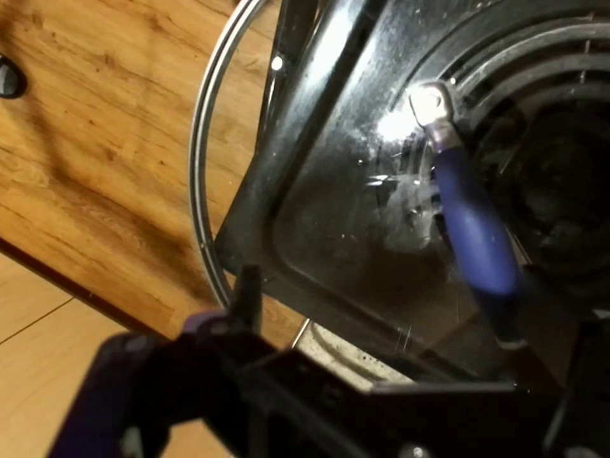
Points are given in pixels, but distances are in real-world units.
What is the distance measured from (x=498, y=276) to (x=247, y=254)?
0.169 meters

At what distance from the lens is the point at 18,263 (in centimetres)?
143.8

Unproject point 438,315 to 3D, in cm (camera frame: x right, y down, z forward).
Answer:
(7.9, 5.2, 27.9)

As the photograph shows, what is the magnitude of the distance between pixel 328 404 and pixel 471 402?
0.100 feet

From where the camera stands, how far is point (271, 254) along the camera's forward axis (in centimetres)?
29.1

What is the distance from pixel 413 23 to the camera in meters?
0.238

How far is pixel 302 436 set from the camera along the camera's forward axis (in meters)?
0.083

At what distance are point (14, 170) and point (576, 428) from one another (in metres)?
1.665

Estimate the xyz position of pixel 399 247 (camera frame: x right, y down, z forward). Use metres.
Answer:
(0.055, 0.011, 0.272)

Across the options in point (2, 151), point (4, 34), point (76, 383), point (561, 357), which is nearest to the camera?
point (561, 357)

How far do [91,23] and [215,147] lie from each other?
0.455 meters

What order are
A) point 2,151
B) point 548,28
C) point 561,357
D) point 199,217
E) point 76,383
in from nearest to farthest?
point 561,357 < point 548,28 < point 199,217 < point 76,383 < point 2,151

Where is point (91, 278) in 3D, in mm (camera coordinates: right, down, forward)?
(-683, 160, 1482)

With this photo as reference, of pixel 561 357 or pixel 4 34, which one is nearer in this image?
pixel 561 357

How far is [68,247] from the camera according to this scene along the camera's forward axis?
1466 mm

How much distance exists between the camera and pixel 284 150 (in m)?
0.270

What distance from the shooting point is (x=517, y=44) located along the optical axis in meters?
0.222

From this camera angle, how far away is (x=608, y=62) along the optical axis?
21.6 cm

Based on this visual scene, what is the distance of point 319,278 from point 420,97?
0.132m

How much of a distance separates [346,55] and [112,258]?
1361 mm

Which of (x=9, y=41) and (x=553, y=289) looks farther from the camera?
(x=9, y=41)

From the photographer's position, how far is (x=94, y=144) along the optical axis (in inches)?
52.86

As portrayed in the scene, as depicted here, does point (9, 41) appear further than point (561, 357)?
Yes
